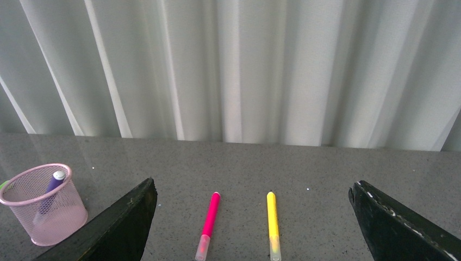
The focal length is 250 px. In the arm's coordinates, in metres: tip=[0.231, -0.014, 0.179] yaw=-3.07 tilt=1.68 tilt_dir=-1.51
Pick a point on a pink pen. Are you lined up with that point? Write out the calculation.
Pink pen: pixel (204, 239)
Spot straight below the gripper: below the picture
Gap right in the picture: about -0.056 m
Gap up in the picture: about 0.197 m
Picture right, in the arm's axes = (cos(yaw), sin(yaw)) = (cos(-3.07), sin(-3.07)) = (-0.997, -0.072)
Picture up, in the arm's axes = (-sin(yaw), cos(yaw)) = (0.072, -0.997)
Move = gap right * picture right + gap up * picture up = -0.056 * (-0.997, -0.072) + 0.197 * (0.072, -0.997) = (0.070, -0.192) m
Target = tip + move = (0.231, -0.014) + (0.070, -0.192) = (0.301, -0.206) m
Distance to move = sqrt(0.070^2 + (-0.192)^2) = 0.204 m
Lined up (within 0.02 m)? 0.204 >= 0.02, so no
